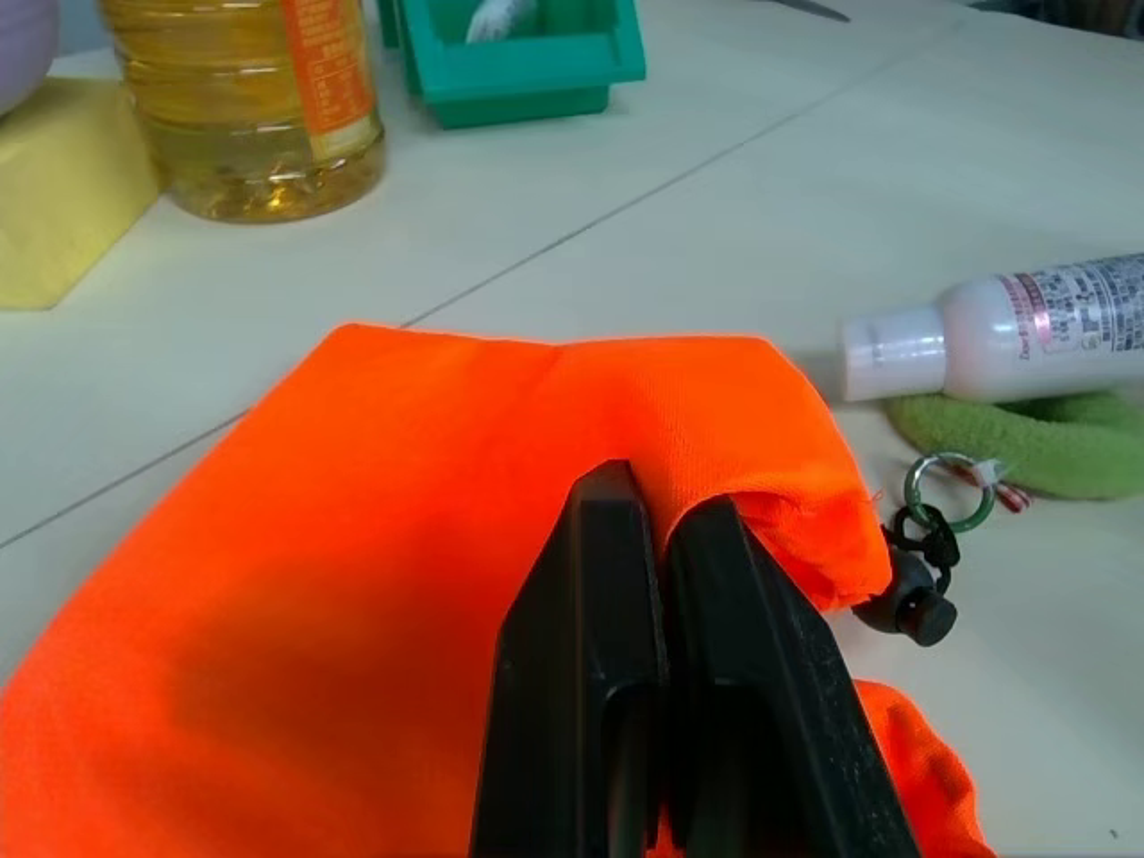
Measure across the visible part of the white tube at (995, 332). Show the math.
Actual span ≈ 3.5 cm
Edge pixels: (987, 277), (1005, 400)
Span in the image = sqrt((1005 - 987)^2 + (400 - 277)^2) = 124 px
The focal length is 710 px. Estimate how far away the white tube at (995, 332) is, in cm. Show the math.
Depth = focal length * actual span / span in the image = 710 * 3.5 / 124 = 20.0 cm
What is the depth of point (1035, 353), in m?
0.190
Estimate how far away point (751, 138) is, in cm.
37.3
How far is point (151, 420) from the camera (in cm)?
21.0
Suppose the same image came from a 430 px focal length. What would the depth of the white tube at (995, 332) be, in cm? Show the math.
Depth = focal length * actual span / span in the image = 430 * 3.5 / 124 = 12.1 cm
